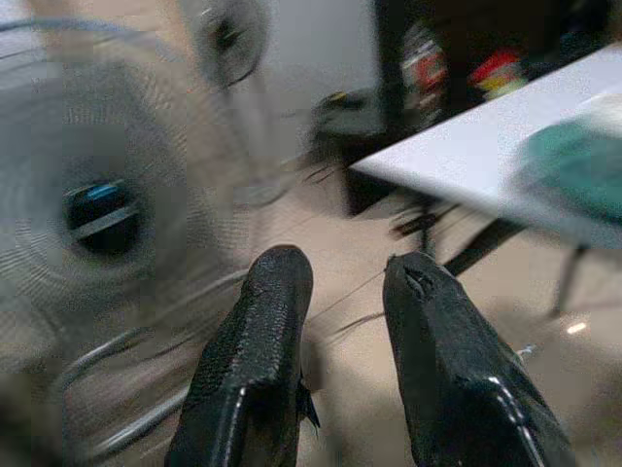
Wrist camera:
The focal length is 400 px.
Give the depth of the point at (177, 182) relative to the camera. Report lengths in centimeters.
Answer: Roughly 54 centimeters.
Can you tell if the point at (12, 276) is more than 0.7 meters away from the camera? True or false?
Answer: false
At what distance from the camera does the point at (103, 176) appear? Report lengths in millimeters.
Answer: 486 millimeters.
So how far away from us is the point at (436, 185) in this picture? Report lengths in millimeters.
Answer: Looks like 469 millimeters.
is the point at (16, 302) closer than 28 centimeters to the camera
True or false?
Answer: false
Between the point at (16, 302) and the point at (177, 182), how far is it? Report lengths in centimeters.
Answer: My estimate is 24 centimeters.
